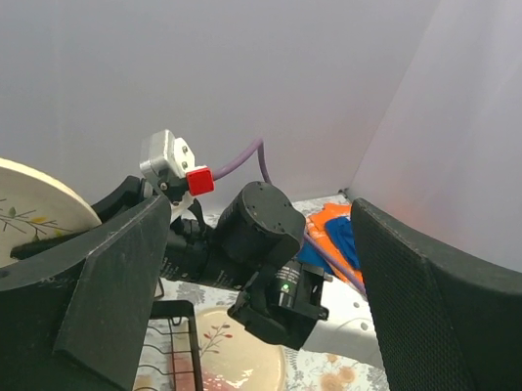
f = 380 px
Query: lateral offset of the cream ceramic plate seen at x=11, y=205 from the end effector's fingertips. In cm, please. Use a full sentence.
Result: The left/right gap between the gripper fingers and the cream ceramic plate seen at x=11, y=205 measures 20 centimeters to the left.
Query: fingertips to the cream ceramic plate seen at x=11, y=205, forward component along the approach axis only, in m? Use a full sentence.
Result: The axial distance from the jaws to the cream ceramic plate seen at x=11, y=205 is 0.08 meters.
